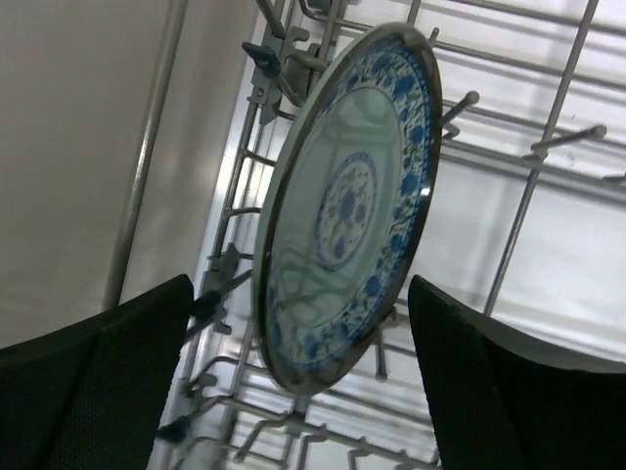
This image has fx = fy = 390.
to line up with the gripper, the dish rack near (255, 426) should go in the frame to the right.
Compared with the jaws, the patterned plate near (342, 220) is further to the right in the image.
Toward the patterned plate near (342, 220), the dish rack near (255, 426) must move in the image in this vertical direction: up.
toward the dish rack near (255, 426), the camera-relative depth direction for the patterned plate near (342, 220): farther
